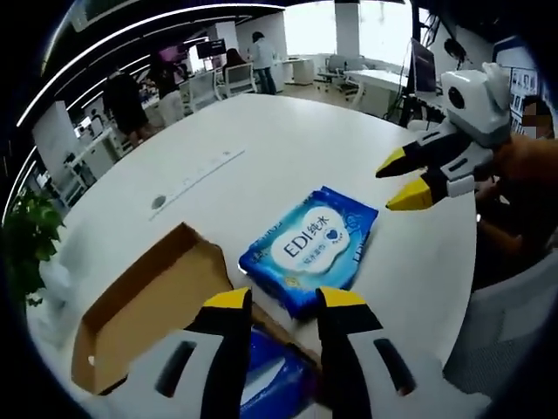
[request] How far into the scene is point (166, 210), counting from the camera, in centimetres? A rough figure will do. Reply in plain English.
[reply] Seen from the camera, point (166, 210) lies at a depth of 33 cm.
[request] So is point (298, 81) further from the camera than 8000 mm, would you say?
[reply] No
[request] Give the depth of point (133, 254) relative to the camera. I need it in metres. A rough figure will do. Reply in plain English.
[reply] Point (133, 254) sits 0.26 m from the camera.
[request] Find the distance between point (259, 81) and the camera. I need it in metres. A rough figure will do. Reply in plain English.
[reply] In camera coordinates, point (259, 81) has a depth of 2.99 m.
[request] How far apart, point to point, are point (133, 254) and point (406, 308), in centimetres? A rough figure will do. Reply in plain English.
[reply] The distance separating point (133, 254) and point (406, 308) is roughly 47 cm.
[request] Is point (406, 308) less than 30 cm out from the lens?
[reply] Yes
